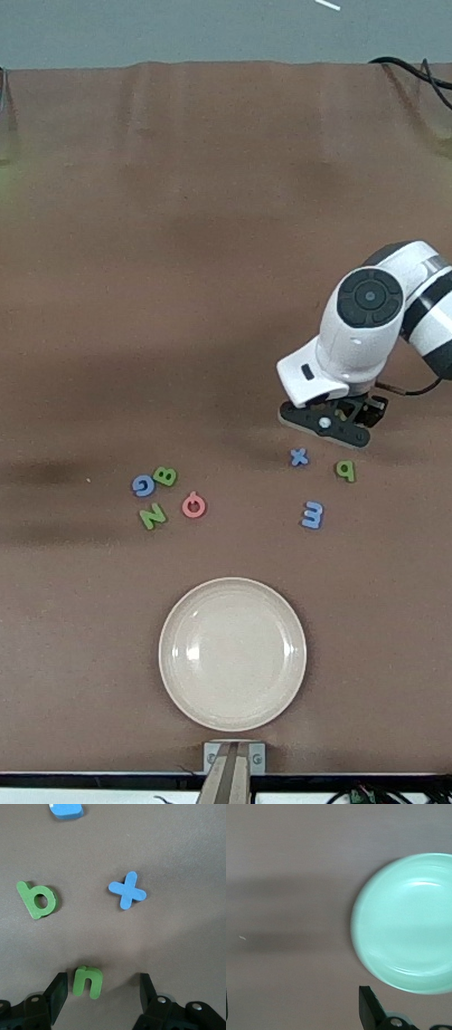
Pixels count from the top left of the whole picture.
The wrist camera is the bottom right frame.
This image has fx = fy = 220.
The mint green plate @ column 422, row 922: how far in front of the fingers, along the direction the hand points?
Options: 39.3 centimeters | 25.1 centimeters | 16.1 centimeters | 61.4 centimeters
16.1 centimeters
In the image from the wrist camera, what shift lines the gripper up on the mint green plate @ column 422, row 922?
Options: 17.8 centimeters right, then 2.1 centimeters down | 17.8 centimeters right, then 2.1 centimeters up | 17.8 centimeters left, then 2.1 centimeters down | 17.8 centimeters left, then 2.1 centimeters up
17.8 centimeters right, then 2.1 centimeters up
